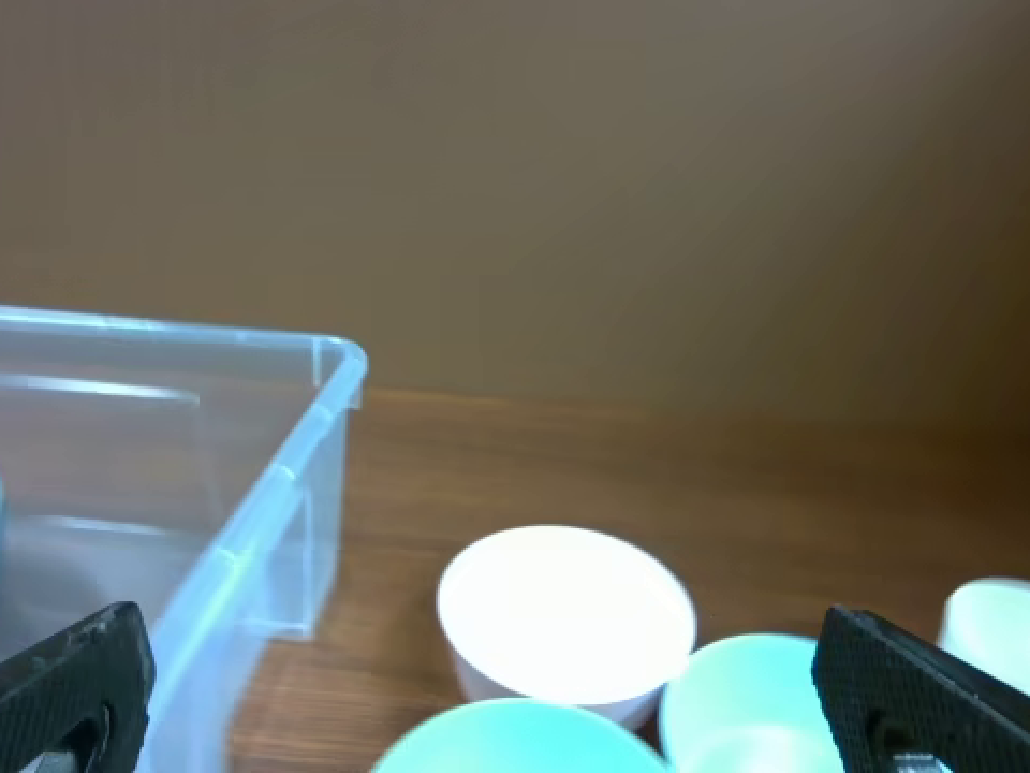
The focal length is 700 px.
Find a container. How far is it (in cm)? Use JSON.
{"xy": [563, 608], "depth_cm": 38.0}
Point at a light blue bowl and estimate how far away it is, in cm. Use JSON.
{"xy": [516, 733], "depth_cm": 27.3}
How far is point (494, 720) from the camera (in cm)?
27.1
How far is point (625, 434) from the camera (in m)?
0.596
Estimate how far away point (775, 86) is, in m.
0.535
